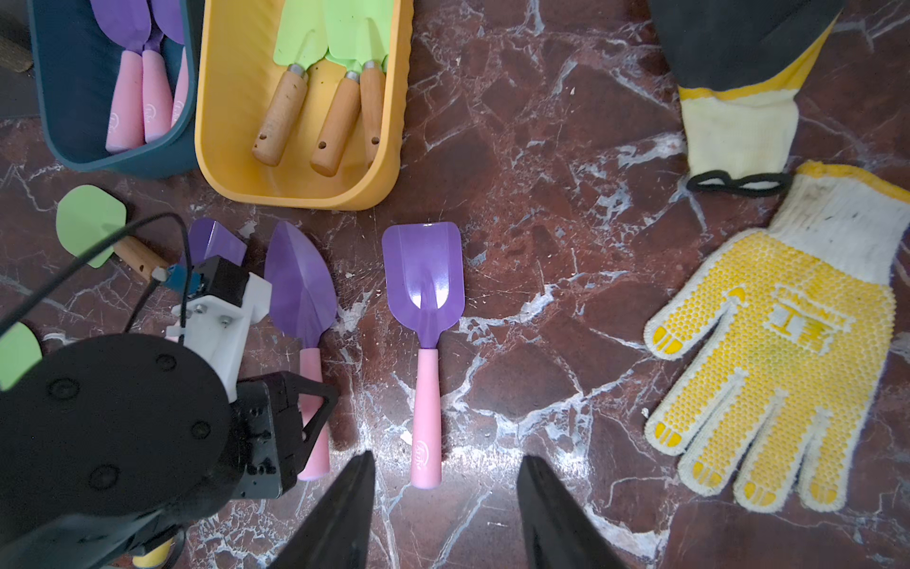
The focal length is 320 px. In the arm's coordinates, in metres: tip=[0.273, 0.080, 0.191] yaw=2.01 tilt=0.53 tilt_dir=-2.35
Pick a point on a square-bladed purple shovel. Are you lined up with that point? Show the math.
Square-bladed purple shovel: pixel (425, 315)
Spot straight below the gripper: (488, 355)
Offset right in the image ≈ -0.054 m
Offset up in the image ≈ 0.032 m
Image right, in the arm's axes = (cos(yaw), sin(yaw)) = (cos(2.01), sin(2.01)) = (-0.425, 0.905)
Image up, in the arm's axes = (-sin(yaw), cos(yaw)) = (-0.905, -0.425)
Move = offset right × image right + offset up × image up = -0.054 × (-0.425, 0.905) + 0.032 × (-0.905, -0.425) = (-0.006, -0.062) m
Goal = tip + move = (0.273, 0.080) + (-0.006, -0.062) = (0.267, 0.018) m
Length of the move = √((-0.006)² + (-0.062)²) = 0.062 m
Lined up (within 0.02 m)? 0.062 ≥ 0.02, so no
